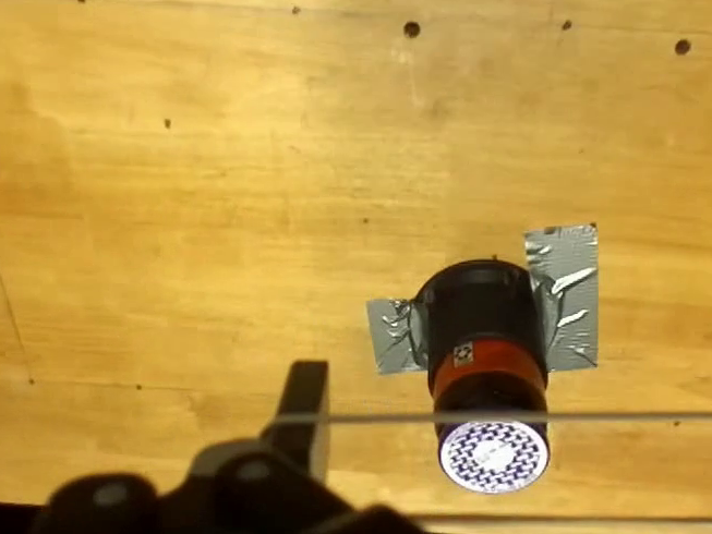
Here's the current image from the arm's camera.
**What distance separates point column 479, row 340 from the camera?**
around 0.501m

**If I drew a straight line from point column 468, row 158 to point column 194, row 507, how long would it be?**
around 0.426m

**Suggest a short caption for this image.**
Cylindrical object on a wooden surface

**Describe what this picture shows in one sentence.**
A camera looks down on a wooden surface where a dark cylindrical object with an orange band and a patterned round end stands between pieces of silver tape, with part of a black gripper at the lower left.

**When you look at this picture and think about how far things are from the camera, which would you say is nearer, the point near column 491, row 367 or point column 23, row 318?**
the point near column 491, row 367

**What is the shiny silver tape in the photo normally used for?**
Sticking or holding things in place

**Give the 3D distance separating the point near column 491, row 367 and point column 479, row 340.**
around 0.026m

